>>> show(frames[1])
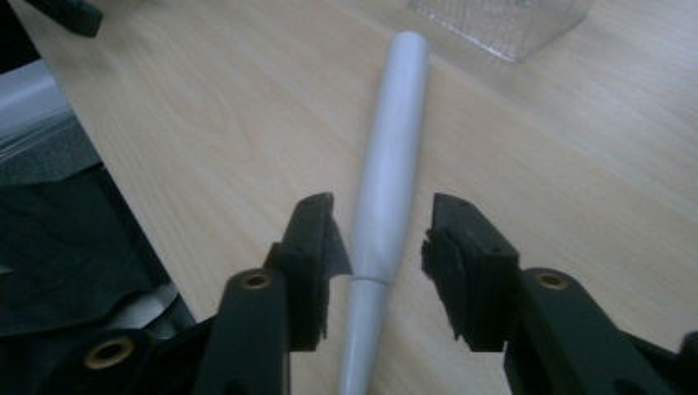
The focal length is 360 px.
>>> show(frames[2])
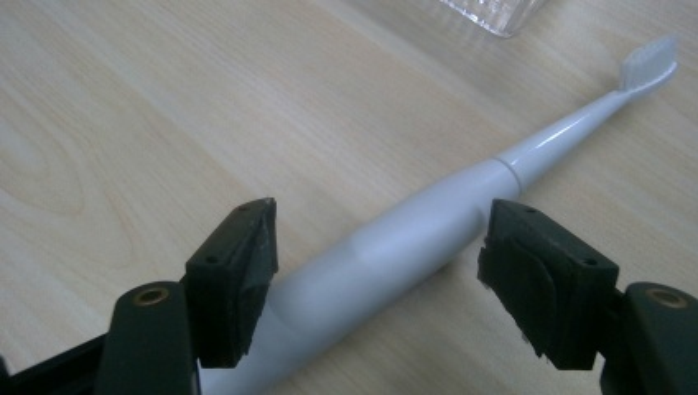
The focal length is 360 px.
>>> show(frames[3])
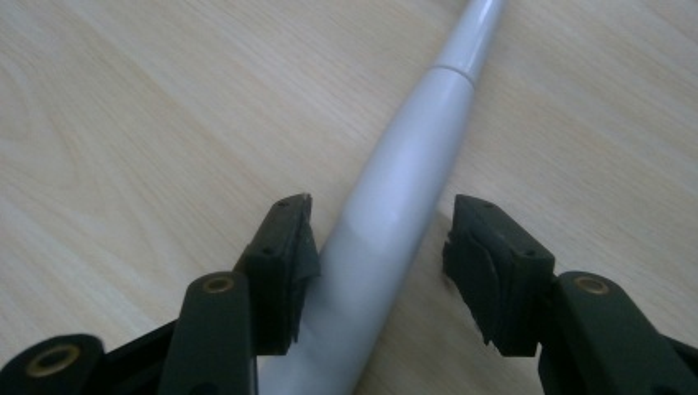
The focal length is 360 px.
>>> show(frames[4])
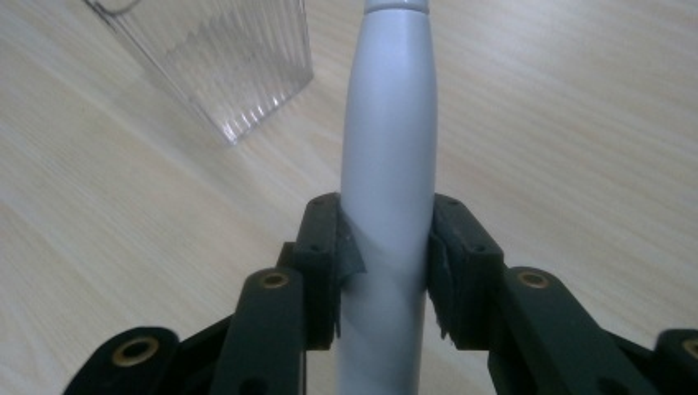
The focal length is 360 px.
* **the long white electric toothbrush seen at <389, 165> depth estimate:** 8.6 centimeters
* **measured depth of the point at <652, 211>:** 19.6 centimeters
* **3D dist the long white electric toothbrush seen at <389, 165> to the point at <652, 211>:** 19.3 centimeters
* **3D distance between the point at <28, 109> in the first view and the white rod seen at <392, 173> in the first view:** 153.1 centimeters
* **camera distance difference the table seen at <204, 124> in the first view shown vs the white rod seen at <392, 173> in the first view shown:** 4.4 centimeters
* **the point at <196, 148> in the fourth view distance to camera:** 22.6 centimeters
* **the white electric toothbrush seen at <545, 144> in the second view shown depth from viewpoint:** 12.8 centimeters
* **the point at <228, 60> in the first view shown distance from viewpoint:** 24.3 centimeters
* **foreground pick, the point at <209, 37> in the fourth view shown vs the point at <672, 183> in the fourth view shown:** the point at <209, 37> in the fourth view shown
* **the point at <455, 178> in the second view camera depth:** 12.4 centimeters
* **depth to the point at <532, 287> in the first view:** 6.5 centimeters
